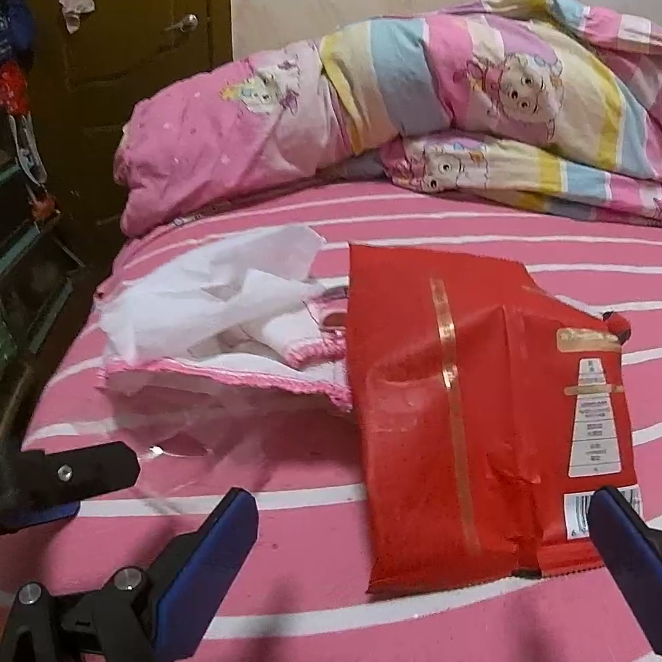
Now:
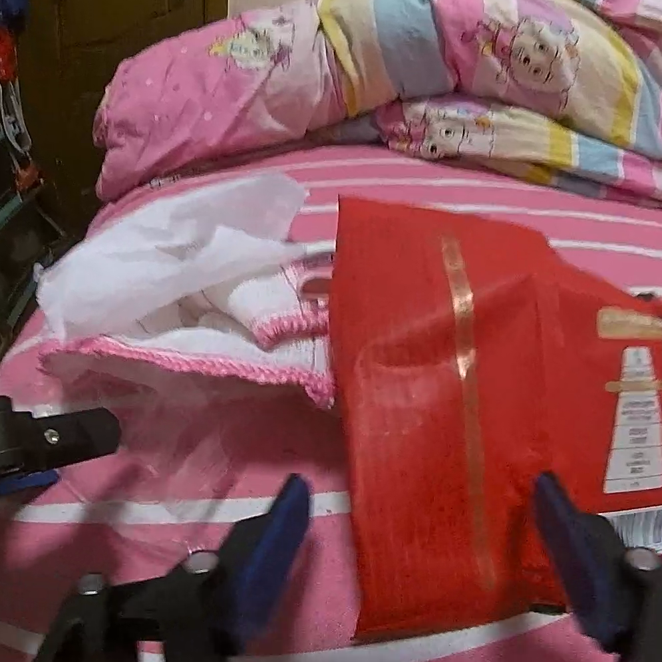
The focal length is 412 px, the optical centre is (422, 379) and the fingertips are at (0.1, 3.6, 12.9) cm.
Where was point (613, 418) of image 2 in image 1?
[572, 416]
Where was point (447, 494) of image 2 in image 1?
[439, 477]
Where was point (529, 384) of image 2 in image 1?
[501, 391]
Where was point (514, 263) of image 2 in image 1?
[490, 296]
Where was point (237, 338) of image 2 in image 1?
[273, 360]
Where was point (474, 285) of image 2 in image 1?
[455, 316]
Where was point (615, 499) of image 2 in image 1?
[579, 482]
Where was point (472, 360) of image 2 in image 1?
[455, 374]
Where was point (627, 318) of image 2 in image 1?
[581, 335]
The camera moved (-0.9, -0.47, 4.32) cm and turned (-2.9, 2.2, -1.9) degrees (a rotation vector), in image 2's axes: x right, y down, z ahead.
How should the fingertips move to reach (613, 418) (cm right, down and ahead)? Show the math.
Same point in image 1: (572, 416)
Lens distortion: too large to triangulate
Depth by eye ≈ 13.9 cm
Right of the camera ≈ 7.0 cm
Down from the camera ≈ 1.4 cm
From the fingertips = (right, down, depth) − fingertips = (7.0, 1.4, 13.9) − (0.1, 3.6, 12.9) = (6.9, -2.2, 1.0) cm
Between the fingers? no
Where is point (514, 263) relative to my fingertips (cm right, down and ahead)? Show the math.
Same point in image 1: (490, 296)
Lens distortion: too large to triangulate
Depth by eye ≈ 14.9 cm
Right of the camera ≈ 3.5 cm
Down from the camera ≈ -4.4 cm
From the fingertips = (right, down, depth) − fingertips = (3.5, -4.4, 14.9) − (0.1, 3.6, 12.9) = (3.4, -8.0, 2.0) cm
Between the fingers? no
